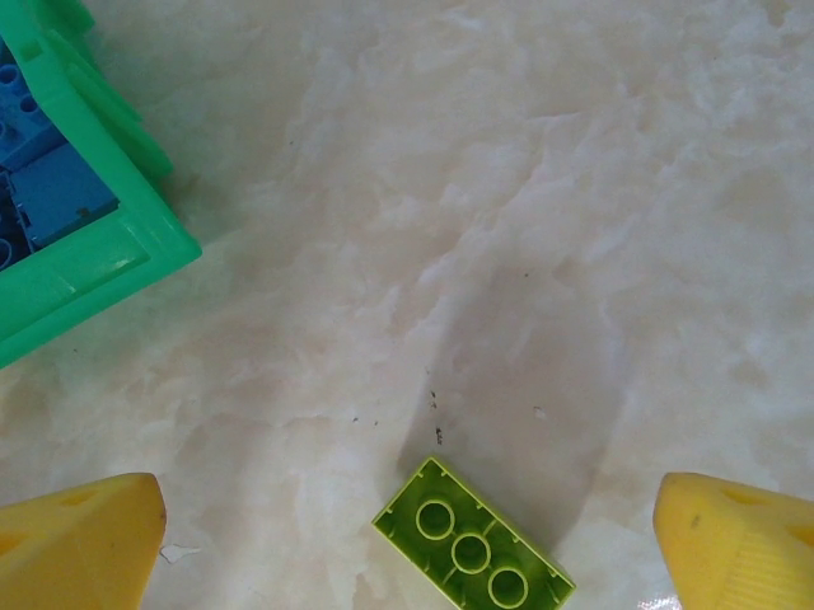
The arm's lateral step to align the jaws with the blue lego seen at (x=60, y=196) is 0.13 m left.
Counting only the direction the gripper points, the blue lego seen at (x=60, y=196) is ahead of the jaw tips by 0.12 m.
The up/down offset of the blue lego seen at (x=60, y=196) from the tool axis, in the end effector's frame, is 0.03 m up.
